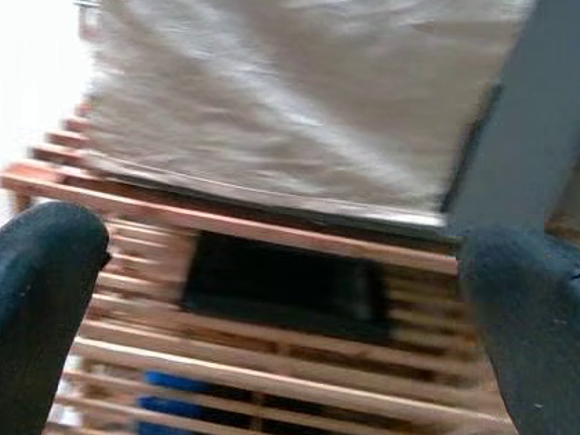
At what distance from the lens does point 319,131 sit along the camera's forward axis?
0.445 m

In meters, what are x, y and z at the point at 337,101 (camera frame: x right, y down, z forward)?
(0.037, -0.090, 0.435)

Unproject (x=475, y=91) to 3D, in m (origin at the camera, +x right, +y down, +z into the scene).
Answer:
(0.139, -0.095, 0.429)

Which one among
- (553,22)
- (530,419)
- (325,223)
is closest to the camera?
(530,419)

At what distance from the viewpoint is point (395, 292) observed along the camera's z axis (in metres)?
0.723

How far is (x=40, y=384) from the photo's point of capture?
7.6 centimetres

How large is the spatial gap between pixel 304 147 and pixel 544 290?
37.6cm

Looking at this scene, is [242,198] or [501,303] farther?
[242,198]

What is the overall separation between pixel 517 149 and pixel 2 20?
82.7 centimetres

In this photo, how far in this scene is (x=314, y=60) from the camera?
419mm

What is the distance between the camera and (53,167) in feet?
1.621

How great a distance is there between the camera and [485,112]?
43.8cm

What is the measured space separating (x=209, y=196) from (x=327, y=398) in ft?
0.823

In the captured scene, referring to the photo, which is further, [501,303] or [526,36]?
[526,36]

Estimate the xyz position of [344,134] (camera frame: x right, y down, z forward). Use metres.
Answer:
(0.043, -0.066, 0.447)

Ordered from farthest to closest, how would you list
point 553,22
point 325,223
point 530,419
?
point 325,223
point 553,22
point 530,419

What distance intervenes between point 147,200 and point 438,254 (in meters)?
0.254

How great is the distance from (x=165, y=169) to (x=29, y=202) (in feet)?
0.461

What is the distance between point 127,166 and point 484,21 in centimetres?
29.8

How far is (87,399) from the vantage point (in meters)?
0.751

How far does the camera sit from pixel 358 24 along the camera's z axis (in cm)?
40.3

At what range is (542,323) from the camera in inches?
3.23

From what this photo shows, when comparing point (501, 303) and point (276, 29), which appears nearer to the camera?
point (501, 303)
